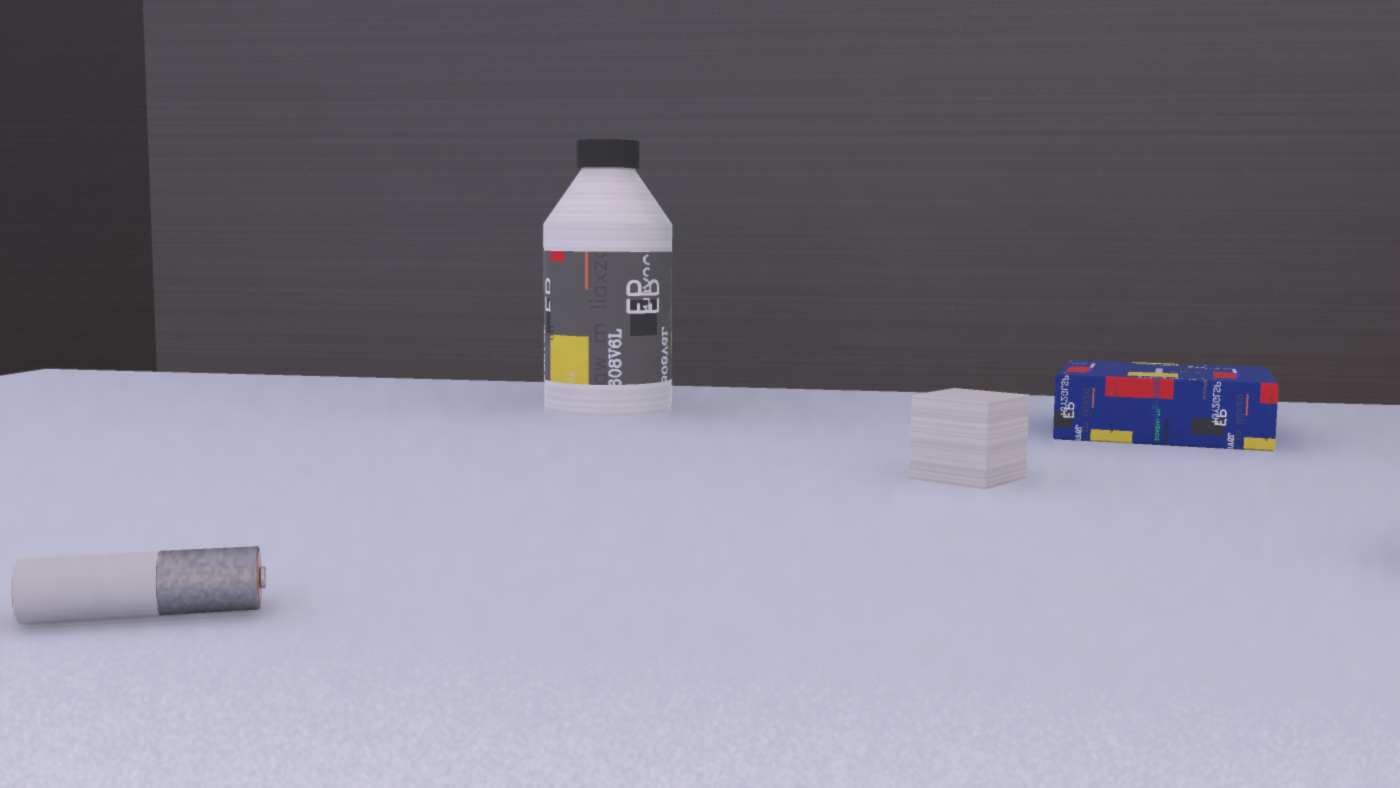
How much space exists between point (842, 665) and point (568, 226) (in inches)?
15.48

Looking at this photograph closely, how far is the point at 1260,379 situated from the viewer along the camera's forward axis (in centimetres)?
56.3

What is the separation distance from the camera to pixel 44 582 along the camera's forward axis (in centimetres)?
29.2

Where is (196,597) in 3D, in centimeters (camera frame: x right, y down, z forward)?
(-11.0, 4.5, 30.0)

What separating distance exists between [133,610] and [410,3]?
27.34 inches

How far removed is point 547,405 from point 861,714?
42.6cm

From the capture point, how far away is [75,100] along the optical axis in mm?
1542

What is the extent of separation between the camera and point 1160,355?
2.828ft

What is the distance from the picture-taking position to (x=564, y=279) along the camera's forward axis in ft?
2.09

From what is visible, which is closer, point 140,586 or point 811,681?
point 811,681

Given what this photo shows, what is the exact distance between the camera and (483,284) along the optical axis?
93.0cm

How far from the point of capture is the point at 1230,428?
1.821 ft

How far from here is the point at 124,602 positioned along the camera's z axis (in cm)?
29.6

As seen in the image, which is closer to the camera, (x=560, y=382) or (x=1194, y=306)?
(x=560, y=382)

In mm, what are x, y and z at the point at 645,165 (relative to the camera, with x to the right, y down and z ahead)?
(-36, -151, 902)

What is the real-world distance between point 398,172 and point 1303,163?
0.58 meters

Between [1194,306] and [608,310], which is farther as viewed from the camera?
[1194,306]
